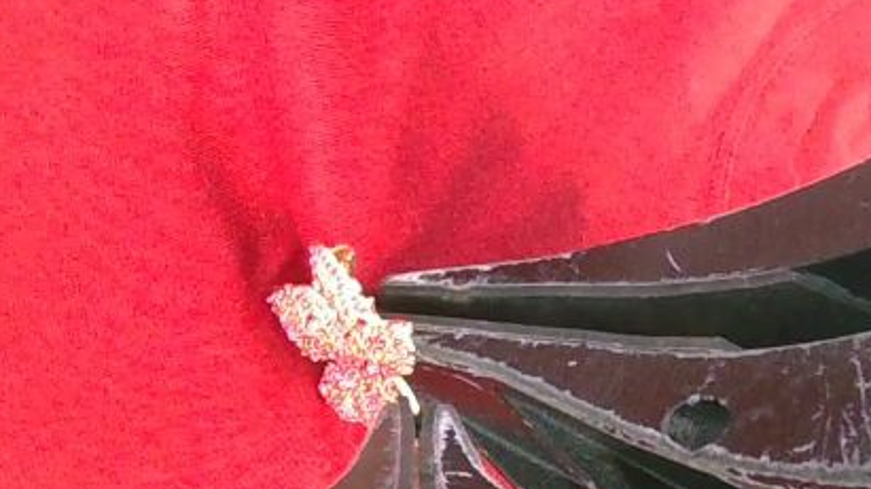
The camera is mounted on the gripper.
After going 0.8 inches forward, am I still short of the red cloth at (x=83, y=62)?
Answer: Yes.
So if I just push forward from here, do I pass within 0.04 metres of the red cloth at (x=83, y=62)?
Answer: No.
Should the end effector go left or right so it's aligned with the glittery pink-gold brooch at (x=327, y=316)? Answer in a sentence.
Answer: From the hand's current position, the glittery pink-gold brooch at (x=327, y=316) is to the left.
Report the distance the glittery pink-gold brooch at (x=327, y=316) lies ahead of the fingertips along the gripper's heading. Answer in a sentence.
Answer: Ignoring sideways offset, the glittery pink-gold brooch at (x=327, y=316) is ahead of the fingertips along the tool axis by 0.020 metres.
